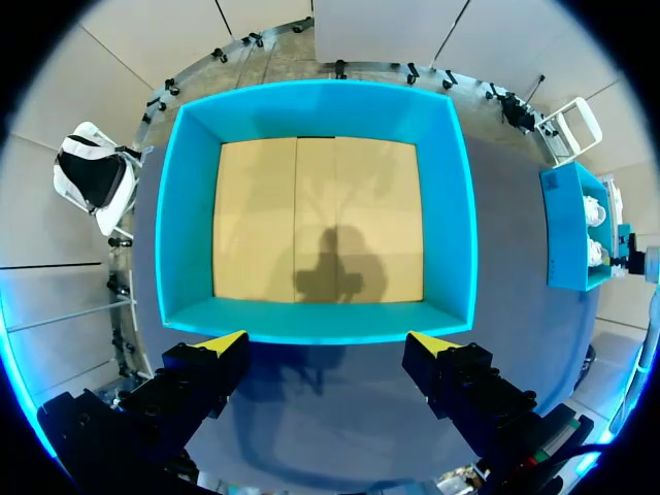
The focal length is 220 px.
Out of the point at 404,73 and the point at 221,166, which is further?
the point at 404,73

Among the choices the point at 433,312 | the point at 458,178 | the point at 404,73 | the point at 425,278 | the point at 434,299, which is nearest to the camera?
the point at 458,178

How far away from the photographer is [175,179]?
0.224 m

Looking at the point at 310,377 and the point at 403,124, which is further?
the point at 310,377

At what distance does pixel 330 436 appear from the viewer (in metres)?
0.343

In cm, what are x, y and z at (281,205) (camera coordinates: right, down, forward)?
(-7.5, -7.5, 33.7)

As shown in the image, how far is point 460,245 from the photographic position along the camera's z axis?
22.9cm

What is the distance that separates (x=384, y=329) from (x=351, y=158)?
267 millimetres

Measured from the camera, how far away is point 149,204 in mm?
340

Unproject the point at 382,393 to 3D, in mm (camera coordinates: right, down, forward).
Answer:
(102, 268, 343)

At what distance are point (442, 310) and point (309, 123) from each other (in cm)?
33.9

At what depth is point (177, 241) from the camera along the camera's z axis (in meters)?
0.240

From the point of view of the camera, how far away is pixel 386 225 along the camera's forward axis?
0.338m

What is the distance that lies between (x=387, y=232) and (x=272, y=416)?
41.9 cm

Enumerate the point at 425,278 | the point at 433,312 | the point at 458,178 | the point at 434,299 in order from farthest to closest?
the point at 425,278 > the point at 434,299 > the point at 433,312 > the point at 458,178

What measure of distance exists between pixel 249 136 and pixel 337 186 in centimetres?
18.0

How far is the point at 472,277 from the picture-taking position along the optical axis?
0.670 ft

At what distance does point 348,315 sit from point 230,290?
0.655ft

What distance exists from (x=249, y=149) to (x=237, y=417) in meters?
0.541

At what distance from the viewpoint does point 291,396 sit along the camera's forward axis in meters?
0.343

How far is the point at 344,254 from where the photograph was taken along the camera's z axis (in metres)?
0.338

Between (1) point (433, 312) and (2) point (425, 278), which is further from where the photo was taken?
(2) point (425, 278)

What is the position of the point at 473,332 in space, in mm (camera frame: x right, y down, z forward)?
(291, 160, 344)
